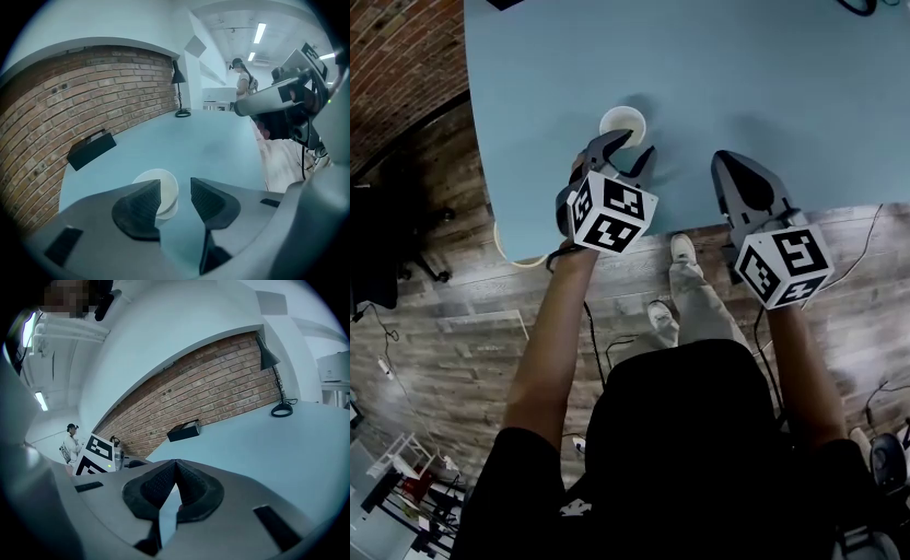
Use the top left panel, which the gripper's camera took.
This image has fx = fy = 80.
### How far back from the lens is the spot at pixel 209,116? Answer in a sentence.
The image puts the spot at pixel 209,116 at a depth of 61.9 centimetres.

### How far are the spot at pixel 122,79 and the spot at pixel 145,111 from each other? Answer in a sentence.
The actual distance between the spot at pixel 122,79 and the spot at pixel 145,111 is close to 33.7 centimetres.

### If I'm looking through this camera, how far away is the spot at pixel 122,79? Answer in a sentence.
The camera depth at the spot at pixel 122,79 is 48.9 centimetres.

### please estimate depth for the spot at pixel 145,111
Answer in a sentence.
Measured from the camera, the spot at pixel 145,111 is 73.0 centimetres away.

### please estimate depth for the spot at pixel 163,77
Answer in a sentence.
The spot at pixel 163,77 lies at roughly 79.3 centimetres from the camera.

